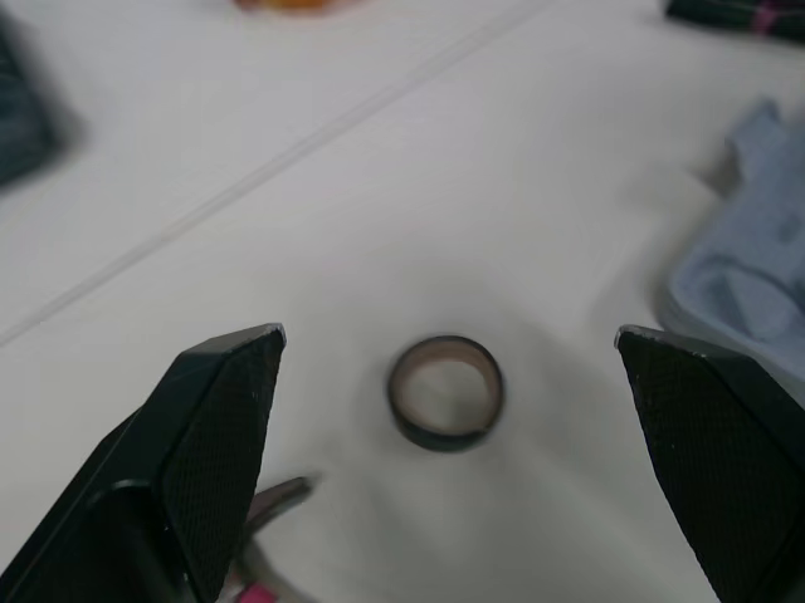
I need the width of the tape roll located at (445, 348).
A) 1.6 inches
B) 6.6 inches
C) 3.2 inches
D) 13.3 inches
A) 1.6 inches
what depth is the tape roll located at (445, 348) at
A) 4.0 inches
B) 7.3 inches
B) 7.3 inches
